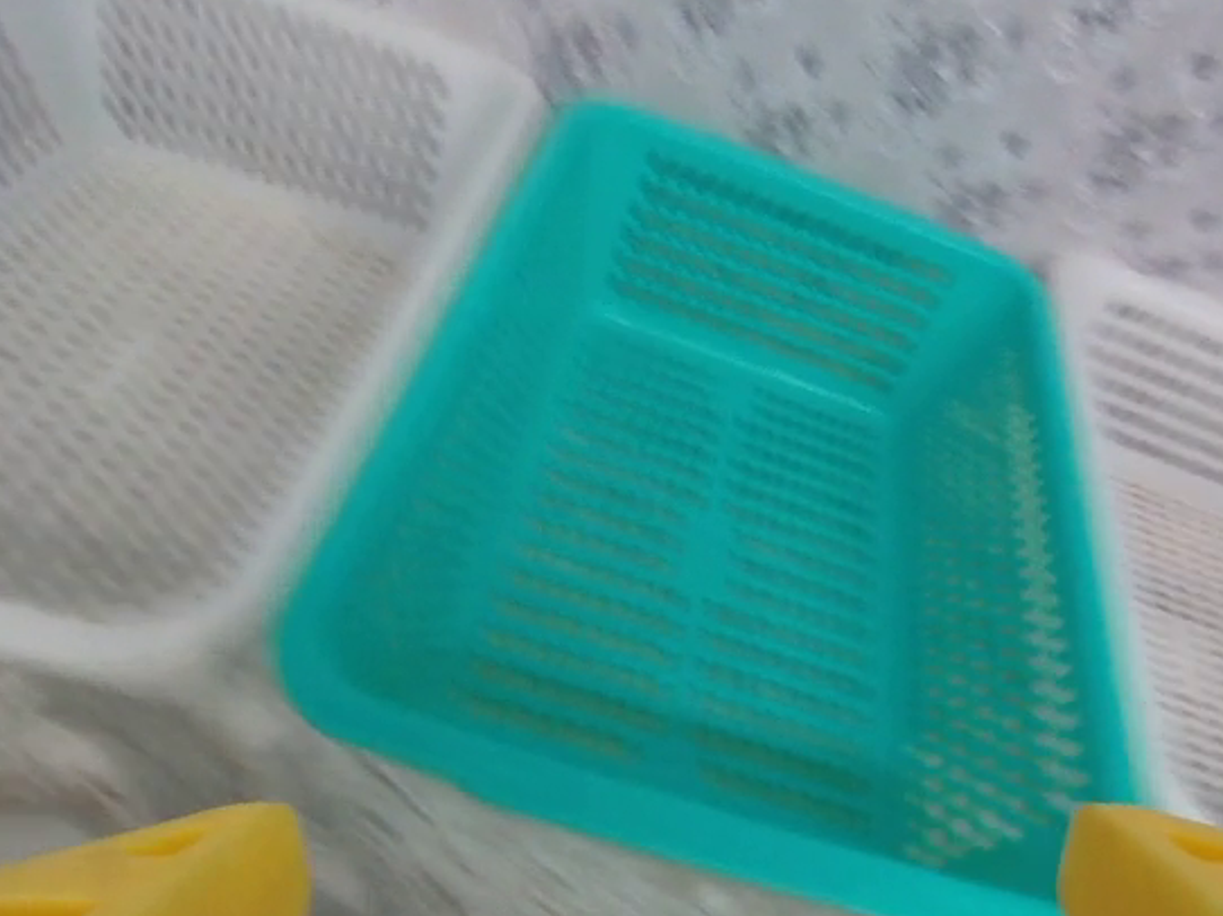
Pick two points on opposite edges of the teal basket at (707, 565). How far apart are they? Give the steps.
Real size ~ 25.5 cm
Edge pixels: (409, 386), (1116, 680)
Apparent size = sqrt((1116 - 409)**2 + (680 - 386)**2) = 766 px
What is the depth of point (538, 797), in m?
0.219
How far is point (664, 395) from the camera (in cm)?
46.8
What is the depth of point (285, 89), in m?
0.436
